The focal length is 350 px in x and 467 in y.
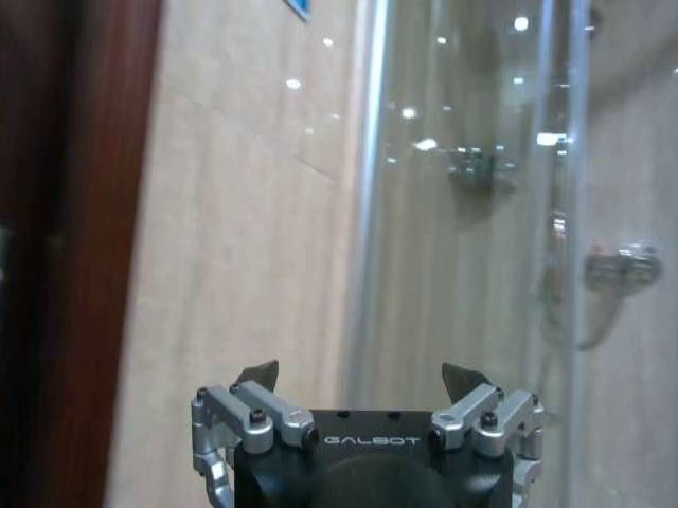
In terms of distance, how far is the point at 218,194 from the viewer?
0.540 metres

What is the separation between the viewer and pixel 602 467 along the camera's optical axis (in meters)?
1.076

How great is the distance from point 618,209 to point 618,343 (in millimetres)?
333

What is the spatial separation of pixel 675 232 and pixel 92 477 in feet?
4.914

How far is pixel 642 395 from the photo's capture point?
1.043 m

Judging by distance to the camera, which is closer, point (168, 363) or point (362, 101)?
point (168, 363)

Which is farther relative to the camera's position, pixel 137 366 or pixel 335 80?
pixel 335 80

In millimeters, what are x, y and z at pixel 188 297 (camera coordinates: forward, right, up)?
(505, -221, -42)

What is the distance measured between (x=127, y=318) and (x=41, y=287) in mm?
122

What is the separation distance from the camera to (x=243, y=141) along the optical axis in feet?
1.881

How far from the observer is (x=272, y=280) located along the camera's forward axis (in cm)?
62.4

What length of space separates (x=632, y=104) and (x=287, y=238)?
1232 millimetres

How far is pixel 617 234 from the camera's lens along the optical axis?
1129 millimetres

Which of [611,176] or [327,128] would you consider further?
[611,176]

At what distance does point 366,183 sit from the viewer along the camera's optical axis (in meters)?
0.816

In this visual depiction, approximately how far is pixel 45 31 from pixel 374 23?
65.2cm

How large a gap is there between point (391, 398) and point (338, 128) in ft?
1.516

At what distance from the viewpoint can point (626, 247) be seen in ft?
3.633

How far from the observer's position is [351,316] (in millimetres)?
790

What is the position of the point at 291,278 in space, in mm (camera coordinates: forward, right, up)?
(660, -91, -27)

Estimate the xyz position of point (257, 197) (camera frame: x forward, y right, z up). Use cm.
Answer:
(59.7, -14.1, 8.1)

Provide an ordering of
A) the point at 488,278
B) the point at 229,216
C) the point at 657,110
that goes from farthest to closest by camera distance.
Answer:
the point at 657,110
the point at 488,278
the point at 229,216

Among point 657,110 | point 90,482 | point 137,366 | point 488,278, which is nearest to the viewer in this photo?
point 90,482
